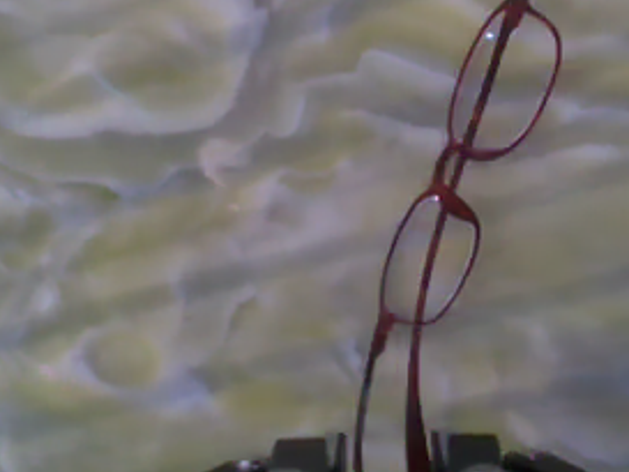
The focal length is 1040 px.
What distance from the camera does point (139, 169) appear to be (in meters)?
0.348

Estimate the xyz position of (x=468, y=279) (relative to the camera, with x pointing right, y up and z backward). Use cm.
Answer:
(5.3, -1.5, -35.4)

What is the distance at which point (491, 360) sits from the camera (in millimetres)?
371

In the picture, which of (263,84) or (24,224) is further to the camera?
(24,224)

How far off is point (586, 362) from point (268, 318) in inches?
4.48

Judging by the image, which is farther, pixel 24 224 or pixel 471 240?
pixel 24 224

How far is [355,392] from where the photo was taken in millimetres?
388

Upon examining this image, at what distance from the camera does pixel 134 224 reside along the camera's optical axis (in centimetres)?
36.1

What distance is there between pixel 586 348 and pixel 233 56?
0.159m

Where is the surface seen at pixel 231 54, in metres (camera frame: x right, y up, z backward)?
(-0.025, 0.056, -0.320)

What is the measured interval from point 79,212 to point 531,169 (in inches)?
6.01

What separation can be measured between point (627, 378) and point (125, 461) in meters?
0.196

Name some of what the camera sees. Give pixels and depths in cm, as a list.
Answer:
- thin straight temple leg (413, 394): 38.4 cm

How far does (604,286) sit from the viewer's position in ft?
1.139

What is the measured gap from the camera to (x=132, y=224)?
36.1 cm

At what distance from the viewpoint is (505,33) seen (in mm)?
303

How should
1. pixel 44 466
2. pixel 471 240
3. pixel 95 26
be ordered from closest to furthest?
1. pixel 95 26
2. pixel 471 240
3. pixel 44 466

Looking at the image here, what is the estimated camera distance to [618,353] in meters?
0.361
